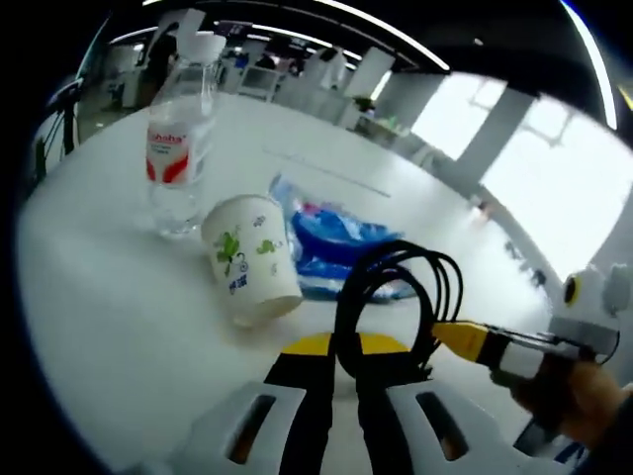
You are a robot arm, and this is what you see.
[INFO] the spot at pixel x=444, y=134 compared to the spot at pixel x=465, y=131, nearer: The spot at pixel x=465, y=131.
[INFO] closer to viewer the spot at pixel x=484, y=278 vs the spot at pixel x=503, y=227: The spot at pixel x=484, y=278.
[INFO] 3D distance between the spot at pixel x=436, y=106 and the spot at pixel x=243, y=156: 4.28 m.
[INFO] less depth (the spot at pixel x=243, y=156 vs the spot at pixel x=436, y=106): The spot at pixel x=243, y=156.
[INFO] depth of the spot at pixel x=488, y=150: 2.10 m.
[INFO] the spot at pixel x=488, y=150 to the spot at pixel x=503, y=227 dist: 1.11 m.
